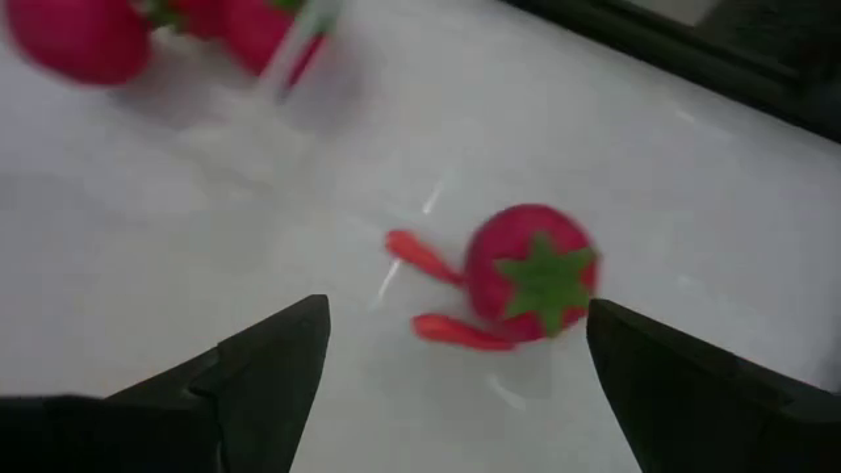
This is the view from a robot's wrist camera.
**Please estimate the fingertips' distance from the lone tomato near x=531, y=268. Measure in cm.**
The lone tomato near x=531, y=268 is 8.5 cm away.

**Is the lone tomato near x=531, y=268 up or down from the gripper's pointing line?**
It's down in the gripper's frame.

